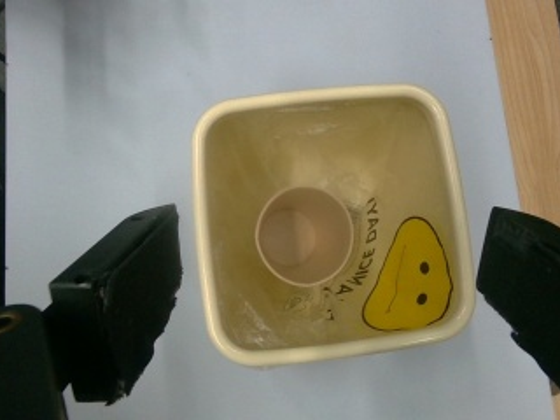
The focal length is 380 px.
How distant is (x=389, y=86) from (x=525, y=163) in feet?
0.831

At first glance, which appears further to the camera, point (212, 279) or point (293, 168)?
point (293, 168)

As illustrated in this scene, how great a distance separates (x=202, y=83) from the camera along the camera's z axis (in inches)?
15.14

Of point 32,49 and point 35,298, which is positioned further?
point 32,49

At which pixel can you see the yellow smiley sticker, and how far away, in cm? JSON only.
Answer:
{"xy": [408, 279], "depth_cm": 26.9}

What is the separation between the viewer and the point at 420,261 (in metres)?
0.260

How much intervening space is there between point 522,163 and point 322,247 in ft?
0.786

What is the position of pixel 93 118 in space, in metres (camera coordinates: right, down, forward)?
(-0.182, -0.090, 0.377)

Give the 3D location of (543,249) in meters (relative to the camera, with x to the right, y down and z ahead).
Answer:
(0.050, 0.008, 0.071)

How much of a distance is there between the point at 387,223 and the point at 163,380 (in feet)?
0.805

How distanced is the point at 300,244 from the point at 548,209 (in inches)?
10.64

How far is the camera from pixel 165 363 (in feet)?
1.152

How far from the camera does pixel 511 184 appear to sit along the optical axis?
382mm

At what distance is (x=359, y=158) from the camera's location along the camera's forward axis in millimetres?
328

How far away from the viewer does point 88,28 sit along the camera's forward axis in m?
0.387

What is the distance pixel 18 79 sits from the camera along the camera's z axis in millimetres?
379

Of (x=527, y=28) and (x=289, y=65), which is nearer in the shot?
(x=289, y=65)

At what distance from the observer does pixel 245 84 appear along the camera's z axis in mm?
386
